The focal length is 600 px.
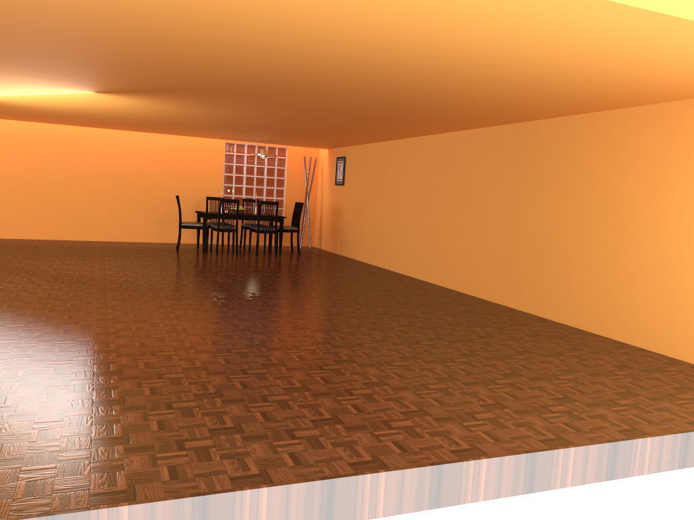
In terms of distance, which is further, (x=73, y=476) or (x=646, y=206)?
(x=646, y=206)

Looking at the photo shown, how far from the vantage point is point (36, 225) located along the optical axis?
29.8 ft

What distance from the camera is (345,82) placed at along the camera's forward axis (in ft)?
13.5

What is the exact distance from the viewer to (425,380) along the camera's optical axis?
125 inches

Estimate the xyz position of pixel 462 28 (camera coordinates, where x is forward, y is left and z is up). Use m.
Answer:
(2.67, -0.51, 1.03)

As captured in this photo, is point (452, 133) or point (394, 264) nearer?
point (452, 133)

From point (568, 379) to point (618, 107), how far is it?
87.2 inches

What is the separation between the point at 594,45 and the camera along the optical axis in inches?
110

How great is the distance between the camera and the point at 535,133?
5351 millimetres

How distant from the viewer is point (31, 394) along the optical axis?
2620mm

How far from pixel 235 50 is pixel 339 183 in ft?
20.8

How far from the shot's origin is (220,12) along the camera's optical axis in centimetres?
265

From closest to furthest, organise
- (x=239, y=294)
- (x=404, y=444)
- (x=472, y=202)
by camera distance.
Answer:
1. (x=404, y=444)
2. (x=239, y=294)
3. (x=472, y=202)

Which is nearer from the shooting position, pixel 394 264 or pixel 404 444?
pixel 404 444

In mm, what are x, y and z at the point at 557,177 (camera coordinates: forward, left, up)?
(5079, -1778, 696)

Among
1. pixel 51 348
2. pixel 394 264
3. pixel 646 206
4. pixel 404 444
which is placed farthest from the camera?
pixel 394 264

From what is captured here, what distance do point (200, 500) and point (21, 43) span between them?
9.82 ft

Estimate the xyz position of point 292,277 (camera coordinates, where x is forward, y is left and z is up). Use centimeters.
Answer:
(670, 61, -20)

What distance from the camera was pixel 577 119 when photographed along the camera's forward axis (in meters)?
4.88

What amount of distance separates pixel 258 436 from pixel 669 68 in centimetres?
277

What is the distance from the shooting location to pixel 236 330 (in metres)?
4.03

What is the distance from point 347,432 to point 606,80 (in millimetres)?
2579

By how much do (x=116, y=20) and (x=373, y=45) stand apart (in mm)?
1254
